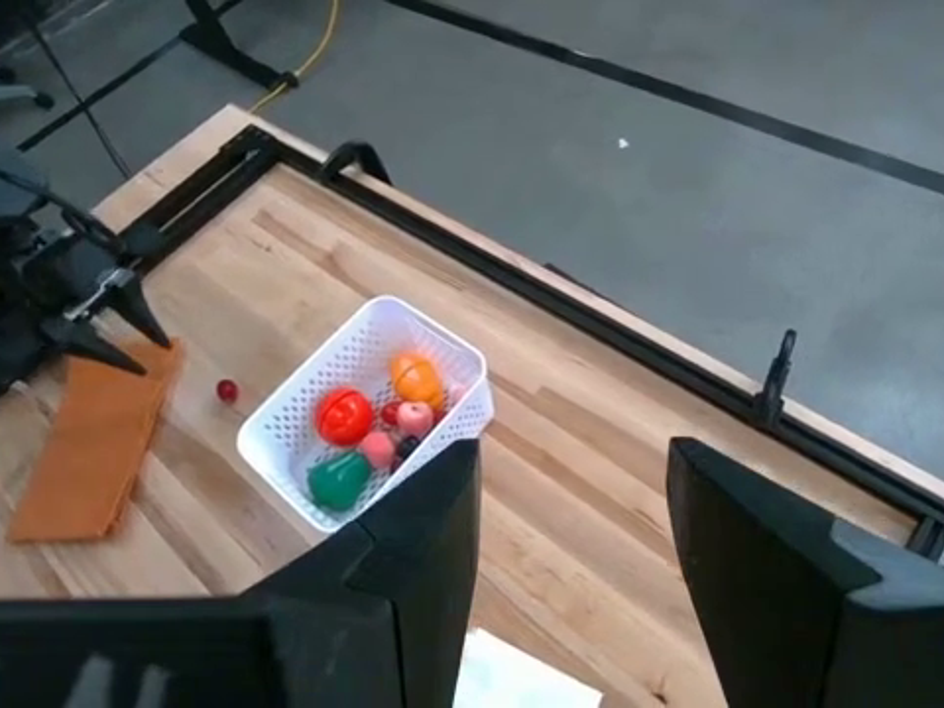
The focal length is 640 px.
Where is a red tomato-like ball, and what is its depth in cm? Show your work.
Position in the image: (345, 412)
Edge pixels: (323, 439), (364, 397)
Size in the image = √((364 − 323)² + (439 − 397)²) = 59 px
Real size ≈ 5.3 cm
Depth = focal length × real size ÷ size in the image = 640 × 5.3 ÷ 59 = 57.5 cm
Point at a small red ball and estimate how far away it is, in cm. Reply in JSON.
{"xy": [227, 390], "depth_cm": 67.0}
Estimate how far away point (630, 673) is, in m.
0.484
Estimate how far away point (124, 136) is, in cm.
249.5
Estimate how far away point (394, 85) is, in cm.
239.7
